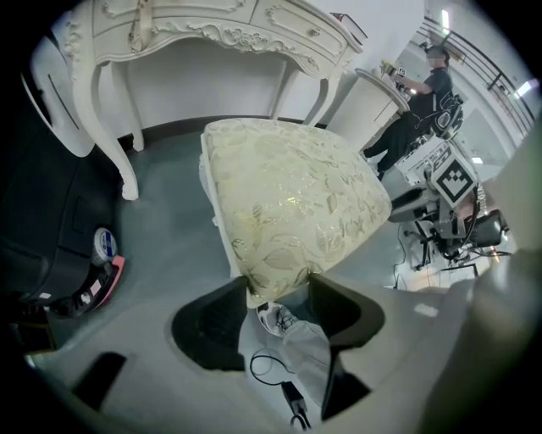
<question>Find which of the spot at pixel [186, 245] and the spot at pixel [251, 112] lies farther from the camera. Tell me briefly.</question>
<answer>The spot at pixel [251, 112] is the more distant one.</answer>
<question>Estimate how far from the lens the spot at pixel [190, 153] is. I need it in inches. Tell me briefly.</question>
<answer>Its depth is about 24.6 inches.</answer>
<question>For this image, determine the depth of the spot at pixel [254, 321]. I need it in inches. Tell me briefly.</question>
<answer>Close to 15.4 inches.</answer>
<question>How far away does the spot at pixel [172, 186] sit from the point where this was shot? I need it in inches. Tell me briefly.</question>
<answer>It's about 20.4 inches away.</answer>
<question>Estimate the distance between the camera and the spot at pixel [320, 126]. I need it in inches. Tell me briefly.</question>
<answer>The spot at pixel [320, 126] sits about 48.1 inches away.</answer>
